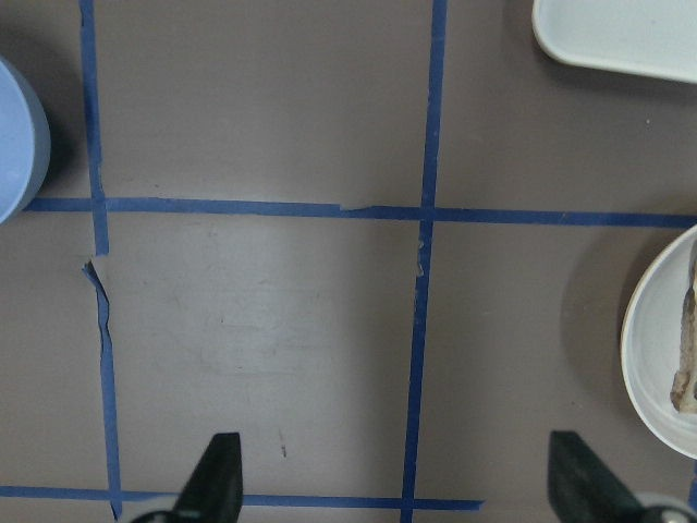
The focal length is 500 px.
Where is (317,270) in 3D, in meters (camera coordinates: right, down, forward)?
(-0.025, 0.005, 0.378)

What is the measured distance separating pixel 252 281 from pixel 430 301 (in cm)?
13.6

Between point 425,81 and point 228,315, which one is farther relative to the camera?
point 228,315

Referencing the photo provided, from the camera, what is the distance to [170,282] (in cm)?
37.8

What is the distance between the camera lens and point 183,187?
365mm

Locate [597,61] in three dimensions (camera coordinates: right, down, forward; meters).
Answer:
(0.168, -0.138, 0.345)

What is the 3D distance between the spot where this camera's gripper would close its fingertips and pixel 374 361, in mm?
232

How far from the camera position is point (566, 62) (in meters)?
0.343

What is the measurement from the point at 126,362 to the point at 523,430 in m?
0.316

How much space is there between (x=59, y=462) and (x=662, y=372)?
0.480 m

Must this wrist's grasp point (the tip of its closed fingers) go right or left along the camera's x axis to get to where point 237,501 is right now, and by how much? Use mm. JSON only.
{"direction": "left", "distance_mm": 44}

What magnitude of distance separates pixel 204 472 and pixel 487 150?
30.4 centimetres

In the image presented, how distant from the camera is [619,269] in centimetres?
37.9

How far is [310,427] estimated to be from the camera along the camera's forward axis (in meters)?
0.402

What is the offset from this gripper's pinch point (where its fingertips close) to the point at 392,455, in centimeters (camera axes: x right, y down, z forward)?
(2.1, 9.8, 24.7)

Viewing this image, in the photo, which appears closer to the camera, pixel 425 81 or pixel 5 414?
pixel 425 81

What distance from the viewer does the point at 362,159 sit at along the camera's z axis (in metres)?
0.363

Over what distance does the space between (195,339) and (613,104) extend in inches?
13.81

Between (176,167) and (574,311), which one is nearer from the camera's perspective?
(176,167)

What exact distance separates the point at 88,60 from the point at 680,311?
1.525 ft

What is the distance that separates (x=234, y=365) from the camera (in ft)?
1.283

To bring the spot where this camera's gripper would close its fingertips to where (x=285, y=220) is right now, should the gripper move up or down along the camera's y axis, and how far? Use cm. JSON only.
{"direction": "up", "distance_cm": 8.9}

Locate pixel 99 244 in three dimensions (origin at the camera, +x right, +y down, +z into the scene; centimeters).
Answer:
(-18.5, -1.4, 37.2)

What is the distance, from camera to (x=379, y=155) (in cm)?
36.2

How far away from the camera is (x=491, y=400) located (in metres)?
0.399
